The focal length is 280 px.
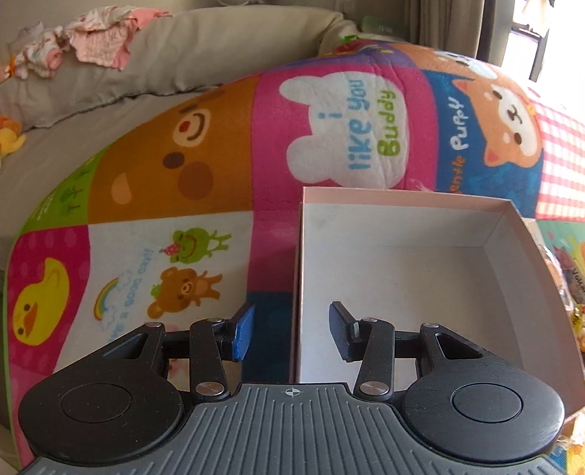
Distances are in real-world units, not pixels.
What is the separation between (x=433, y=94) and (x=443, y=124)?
0.038 meters

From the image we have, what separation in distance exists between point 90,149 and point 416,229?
2.327 ft

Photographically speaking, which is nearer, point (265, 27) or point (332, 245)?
point (332, 245)

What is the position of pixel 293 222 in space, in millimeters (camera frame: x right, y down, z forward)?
(1, -14, 272)

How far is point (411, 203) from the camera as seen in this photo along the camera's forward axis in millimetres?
201

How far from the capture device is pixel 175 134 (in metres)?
0.262

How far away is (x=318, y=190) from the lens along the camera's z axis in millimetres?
199

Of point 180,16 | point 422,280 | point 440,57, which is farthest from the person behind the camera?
point 180,16

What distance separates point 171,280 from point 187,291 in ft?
0.082

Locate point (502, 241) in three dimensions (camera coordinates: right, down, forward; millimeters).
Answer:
(183, 2, 193)

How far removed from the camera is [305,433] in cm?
4.6

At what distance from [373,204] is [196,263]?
16.4cm

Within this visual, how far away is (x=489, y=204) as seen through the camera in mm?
195

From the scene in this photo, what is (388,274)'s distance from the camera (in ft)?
0.691

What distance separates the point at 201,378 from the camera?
0.063m

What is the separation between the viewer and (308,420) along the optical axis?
50mm

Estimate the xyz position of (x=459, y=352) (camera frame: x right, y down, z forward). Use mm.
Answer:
(55, 37, 74)

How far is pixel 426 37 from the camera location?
55.5 centimetres

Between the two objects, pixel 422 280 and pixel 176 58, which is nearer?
pixel 422 280

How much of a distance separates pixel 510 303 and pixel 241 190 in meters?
0.270

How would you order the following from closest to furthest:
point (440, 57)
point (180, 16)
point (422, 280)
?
point (422, 280) < point (440, 57) < point (180, 16)

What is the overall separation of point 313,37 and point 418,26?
0.329 m

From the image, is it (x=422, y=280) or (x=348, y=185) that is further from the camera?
(x=348, y=185)
